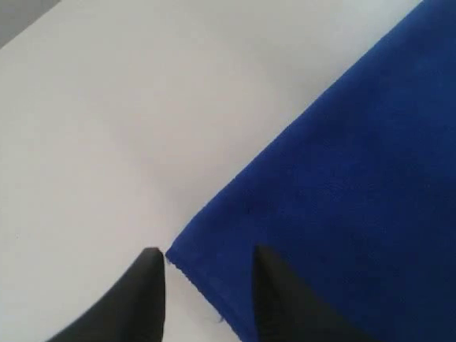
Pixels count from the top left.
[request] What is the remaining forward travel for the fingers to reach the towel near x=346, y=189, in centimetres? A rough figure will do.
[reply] 8
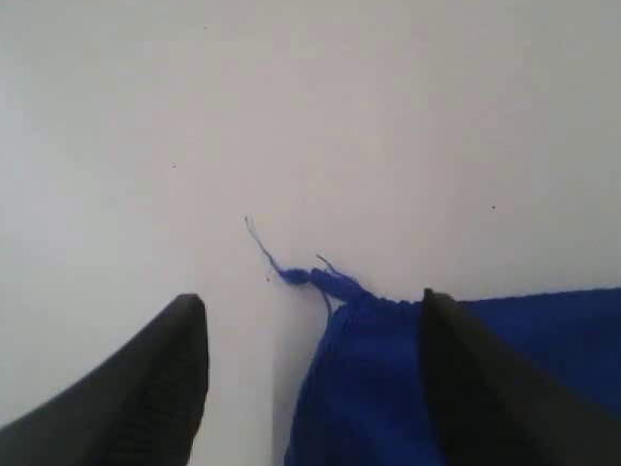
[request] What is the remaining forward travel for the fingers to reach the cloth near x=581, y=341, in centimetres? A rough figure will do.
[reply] 4
